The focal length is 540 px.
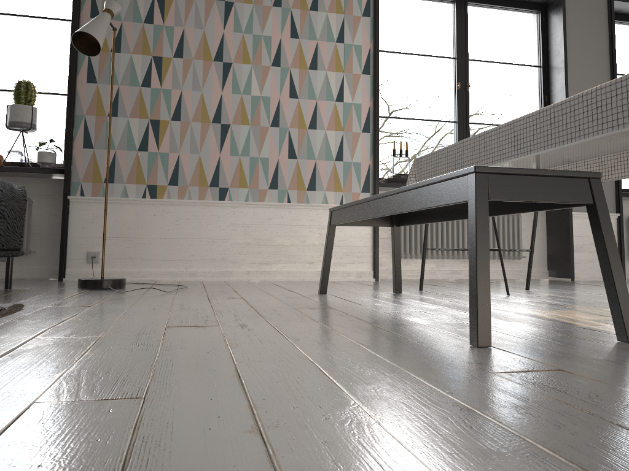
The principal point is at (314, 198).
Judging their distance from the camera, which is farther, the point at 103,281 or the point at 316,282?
the point at 316,282

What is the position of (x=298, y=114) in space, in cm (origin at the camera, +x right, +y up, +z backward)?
(-12, 66, -431)

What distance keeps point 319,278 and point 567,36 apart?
3180 mm

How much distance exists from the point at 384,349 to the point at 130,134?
3241mm

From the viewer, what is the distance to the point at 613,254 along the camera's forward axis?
145cm

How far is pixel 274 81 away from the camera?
4292 mm

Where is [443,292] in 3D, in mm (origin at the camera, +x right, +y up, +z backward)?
(743, -543, -3139)

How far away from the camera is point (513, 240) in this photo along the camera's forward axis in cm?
487

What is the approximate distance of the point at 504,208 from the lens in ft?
6.39

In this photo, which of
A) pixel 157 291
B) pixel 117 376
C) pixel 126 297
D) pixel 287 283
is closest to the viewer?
pixel 117 376

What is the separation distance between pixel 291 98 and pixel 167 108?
0.96 m

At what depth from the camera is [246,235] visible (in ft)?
13.5

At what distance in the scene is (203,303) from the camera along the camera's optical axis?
2.34 meters

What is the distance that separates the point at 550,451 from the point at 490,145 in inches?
76.4

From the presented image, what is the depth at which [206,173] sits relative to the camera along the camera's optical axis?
162 inches

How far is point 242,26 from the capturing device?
4.28 metres

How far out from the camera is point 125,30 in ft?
13.3

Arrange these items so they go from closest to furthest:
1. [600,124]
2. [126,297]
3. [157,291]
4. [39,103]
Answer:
[600,124], [126,297], [157,291], [39,103]

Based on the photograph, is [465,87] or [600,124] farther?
[465,87]

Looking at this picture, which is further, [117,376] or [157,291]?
[157,291]

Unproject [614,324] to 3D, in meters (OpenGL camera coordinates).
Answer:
(0.80, -0.34, -1.44)

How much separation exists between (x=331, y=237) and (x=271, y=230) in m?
1.36

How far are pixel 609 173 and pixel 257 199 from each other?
7.86 ft
